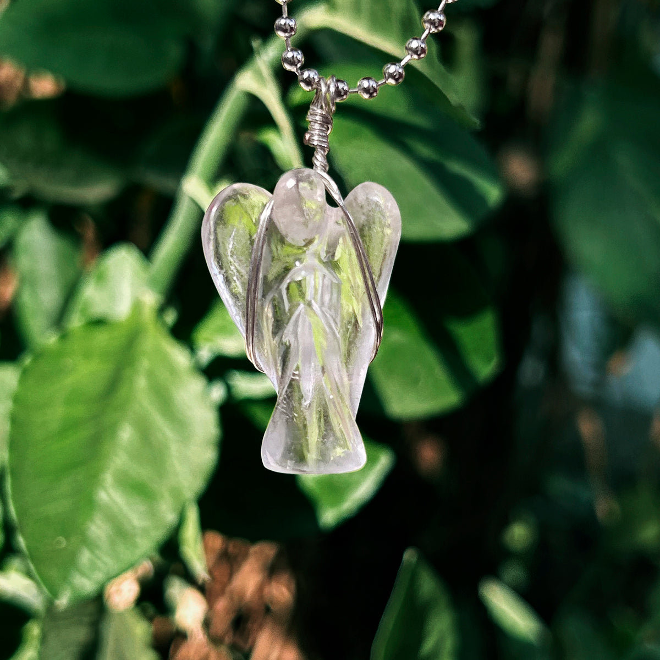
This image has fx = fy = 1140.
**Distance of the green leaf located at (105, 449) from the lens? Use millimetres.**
141

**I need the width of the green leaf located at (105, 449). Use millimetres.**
25

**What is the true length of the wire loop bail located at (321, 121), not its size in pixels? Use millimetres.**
11

